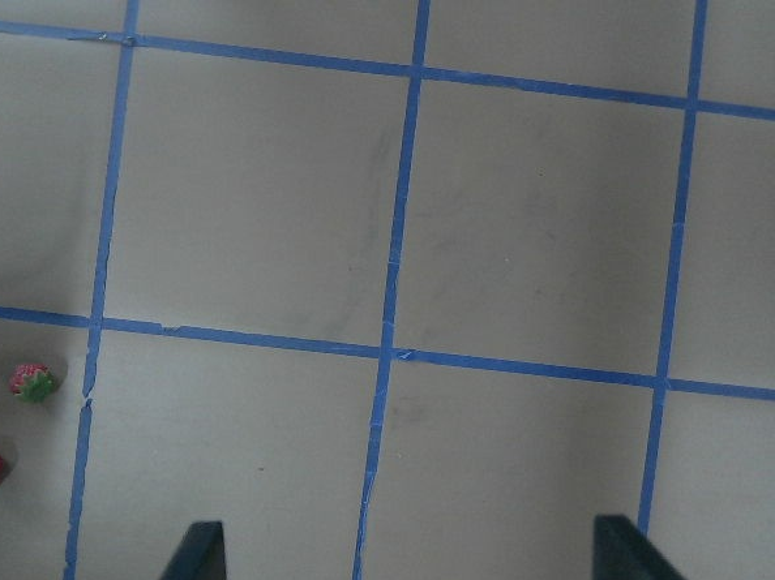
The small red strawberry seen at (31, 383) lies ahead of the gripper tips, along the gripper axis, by 0.31 metres.
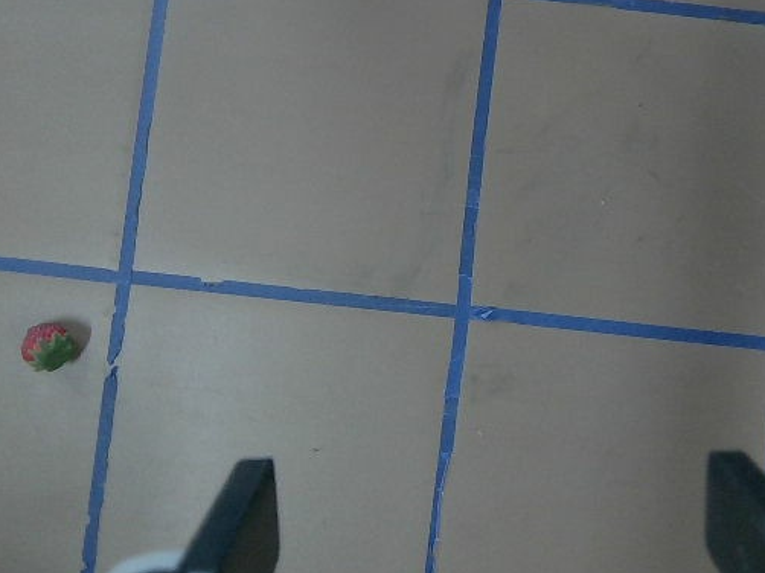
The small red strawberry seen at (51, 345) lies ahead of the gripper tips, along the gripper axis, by 0.31 metres.
